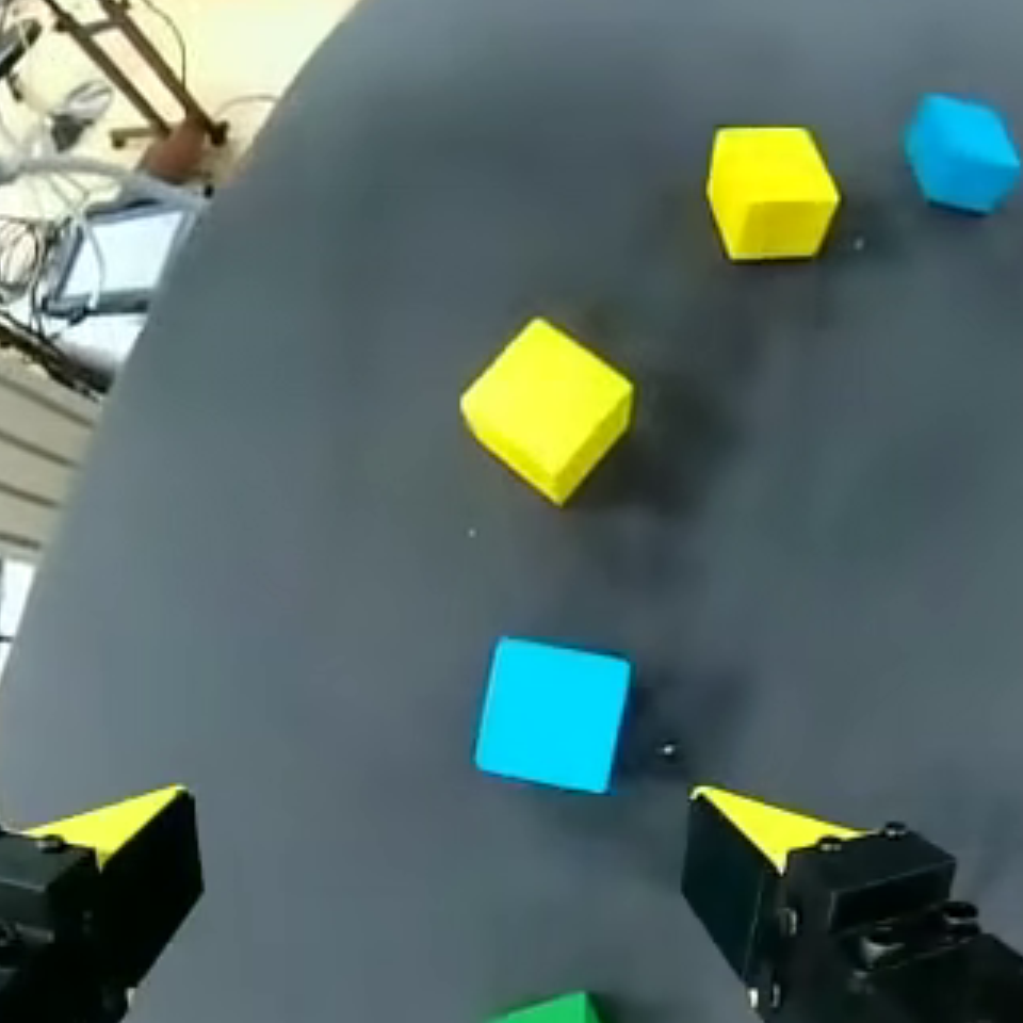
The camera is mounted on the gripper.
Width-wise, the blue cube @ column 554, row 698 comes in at 3.0 centimetres.
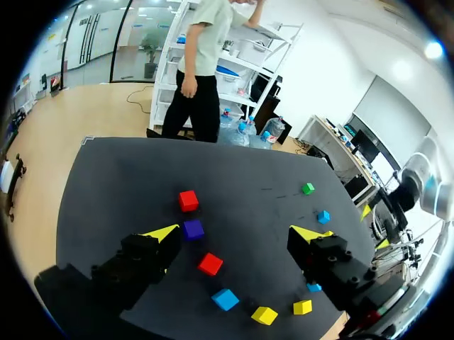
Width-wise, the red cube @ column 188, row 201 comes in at 3.5 centimetres.
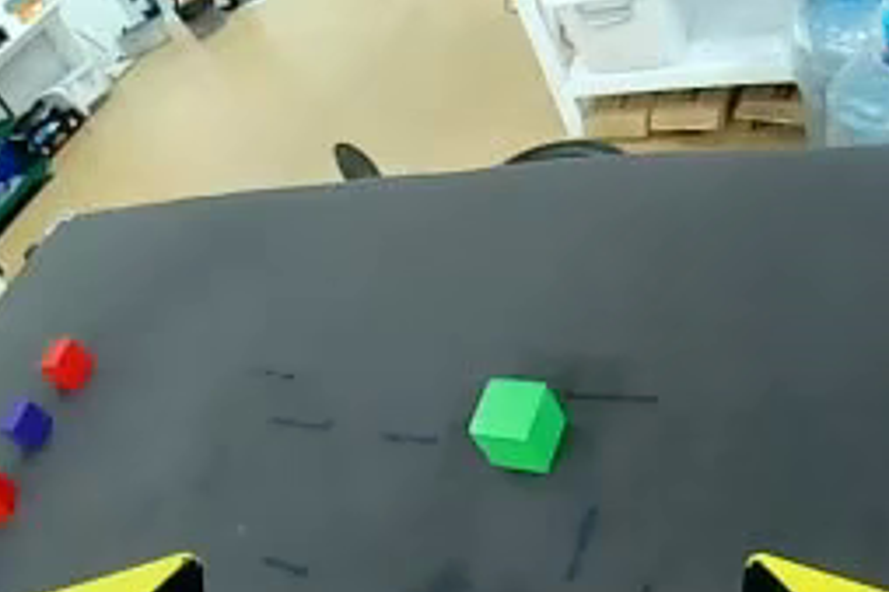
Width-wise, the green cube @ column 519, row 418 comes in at 4.0 centimetres.
